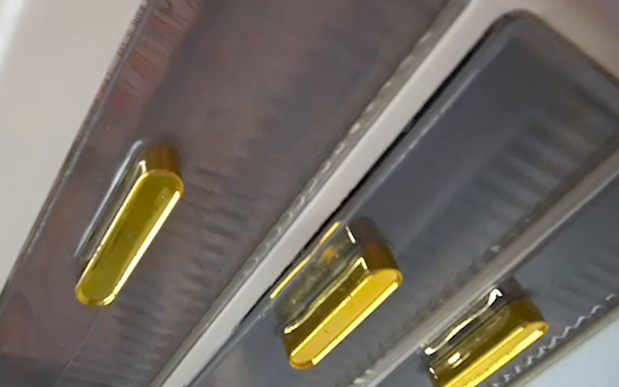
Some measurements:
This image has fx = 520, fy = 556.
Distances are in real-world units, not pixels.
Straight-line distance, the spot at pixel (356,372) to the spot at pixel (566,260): 8.2 centimetres.
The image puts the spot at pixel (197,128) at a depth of 12.6 centimetres.
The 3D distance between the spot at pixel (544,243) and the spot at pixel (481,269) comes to 2.1 centimetres.
